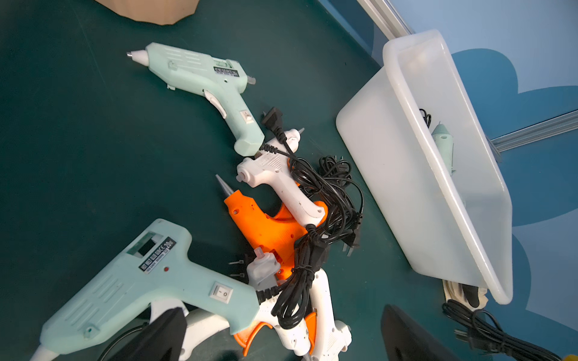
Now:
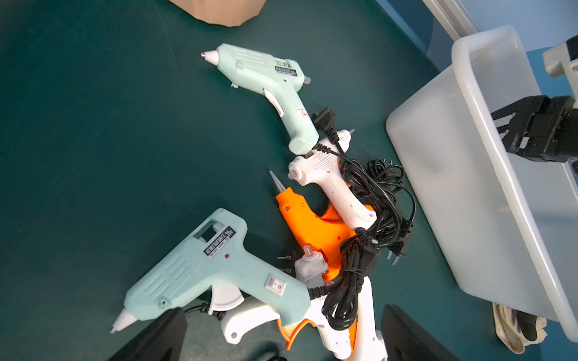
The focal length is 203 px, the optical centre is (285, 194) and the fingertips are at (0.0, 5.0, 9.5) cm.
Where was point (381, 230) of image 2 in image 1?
[333, 224]
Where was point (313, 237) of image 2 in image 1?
[265, 238]
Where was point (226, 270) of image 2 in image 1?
[166, 285]
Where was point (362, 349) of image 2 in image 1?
[322, 342]
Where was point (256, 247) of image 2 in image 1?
[204, 255]
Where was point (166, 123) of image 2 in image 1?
[89, 130]
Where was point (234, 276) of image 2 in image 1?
[175, 289]
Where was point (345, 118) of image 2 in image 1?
[294, 118]
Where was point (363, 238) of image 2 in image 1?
[312, 234]
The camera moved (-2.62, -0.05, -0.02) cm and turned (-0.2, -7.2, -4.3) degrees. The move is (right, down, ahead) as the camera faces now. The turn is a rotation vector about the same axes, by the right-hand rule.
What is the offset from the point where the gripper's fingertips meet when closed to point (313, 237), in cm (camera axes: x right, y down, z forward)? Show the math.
Match in image 1: (265, 238)
Lens distortion: small
Corrected for the turn = (265, 238) rotated by (0.2, 7.2, 4.3) degrees = (287, 236)
Disparity in x = 287 - 313 = -26 px
Pixels from centre = 287 - 285 = 2 px
Depth = (focal length · move right - pixels from centre · move ahead) / disparity = (203 · (-2.62) - 2 · (-0.02)) / (-26) = (-531.86 - (-0.04)) / (-26) = -531.82 / (-26) = 20.5 cm
Right of the camera ≈ 2.8 cm
Down from the camera ≈ 4.1 cm
Offset = (right, down, depth) - fingertips = (2.8, 4.1, 20.5) - (0.0, 5.0, 9.5) = (2.8, -0.9, 11.0) cm
Would closing now pinch that exact spot? no
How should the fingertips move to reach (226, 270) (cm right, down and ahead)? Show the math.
Match in image 1: (166, 285)
Lens distortion: small
Corrected for the turn = (166, 285) rotated by (0.2, 7.2, 4.3) degrees = (192, 271)
Disparity in x = 192 - 226 = -34 px
Pixels from centre = 192 - 285 = -93 px
Depth = (focal length · move right - pixels from centre · move ahead) / disparity = (203 · (-2.62) - (-93) · (-0.02)) / (-34) = (-531.86 - 1.86) / (-34) = -533.72 / (-34) = 15.7 cm
Right of the camera ≈ -4.5 cm
Down from the camera ≈ 5.5 cm
Offset = (right, down, depth) - fingertips = (-4.5, 5.5, 15.7) - (0.0, 5.0, 9.5) = (-4.5, 0.5, 6.2) cm
Would closing now pinch that exact spot? no
